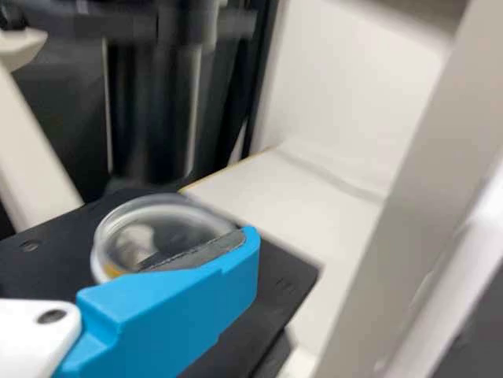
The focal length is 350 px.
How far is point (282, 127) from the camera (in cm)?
101.0
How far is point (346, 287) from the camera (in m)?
0.554
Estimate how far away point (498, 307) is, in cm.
29.9
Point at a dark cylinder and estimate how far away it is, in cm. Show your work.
Position in the image: (152, 79)
Edge pixels: (153, 43), (153, 183)
Size in pixels = 183 - 43 = 140 px
True size ≈ 6.8 cm
Depth = focal length · true size / size in pixels = 350 · 6.8 / 140 = 17.0 cm
